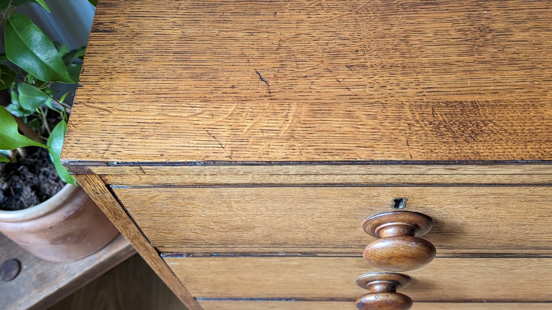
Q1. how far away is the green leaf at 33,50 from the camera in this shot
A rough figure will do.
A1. 32 in

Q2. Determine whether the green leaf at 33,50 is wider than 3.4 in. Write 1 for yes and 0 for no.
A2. 0

